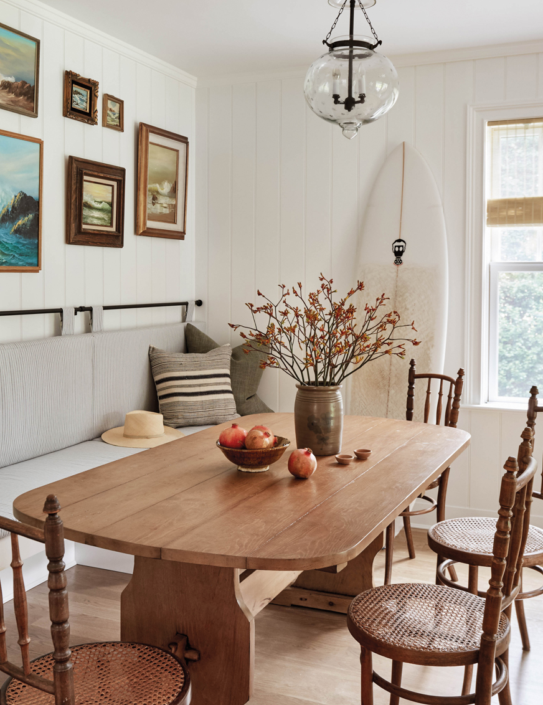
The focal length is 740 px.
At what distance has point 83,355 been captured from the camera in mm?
3410

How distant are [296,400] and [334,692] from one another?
934mm

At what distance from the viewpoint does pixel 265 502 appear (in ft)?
6.03

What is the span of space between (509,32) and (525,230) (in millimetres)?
989

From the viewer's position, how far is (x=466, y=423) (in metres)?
3.98

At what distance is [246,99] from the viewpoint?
436cm

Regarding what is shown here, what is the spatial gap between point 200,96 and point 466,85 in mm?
1595

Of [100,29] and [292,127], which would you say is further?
[292,127]

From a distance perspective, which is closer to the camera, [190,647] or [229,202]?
[190,647]

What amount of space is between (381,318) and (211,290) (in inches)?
45.2

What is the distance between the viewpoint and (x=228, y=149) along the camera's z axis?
4.43 m

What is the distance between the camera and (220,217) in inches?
176

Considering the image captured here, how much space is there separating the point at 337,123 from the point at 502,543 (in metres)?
1.39

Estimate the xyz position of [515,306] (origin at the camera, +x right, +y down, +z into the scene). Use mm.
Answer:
(1299, -245, 3947)

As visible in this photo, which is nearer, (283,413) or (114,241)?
(283,413)

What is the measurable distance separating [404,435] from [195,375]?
148 centimetres

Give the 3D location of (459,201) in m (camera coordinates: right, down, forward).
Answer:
(1.00, -0.81, 3.94)

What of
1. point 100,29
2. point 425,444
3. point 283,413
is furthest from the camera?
point 100,29

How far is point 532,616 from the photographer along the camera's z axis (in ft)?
9.69

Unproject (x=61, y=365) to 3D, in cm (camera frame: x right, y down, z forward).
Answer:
(-94, 6, 327)

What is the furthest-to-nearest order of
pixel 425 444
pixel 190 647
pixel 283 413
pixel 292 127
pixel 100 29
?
pixel 292 127
pixel 100 29
pixel 283 413
pixel 425 444
pixel 190 647

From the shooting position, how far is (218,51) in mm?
3919

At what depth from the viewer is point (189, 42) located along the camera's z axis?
378cm
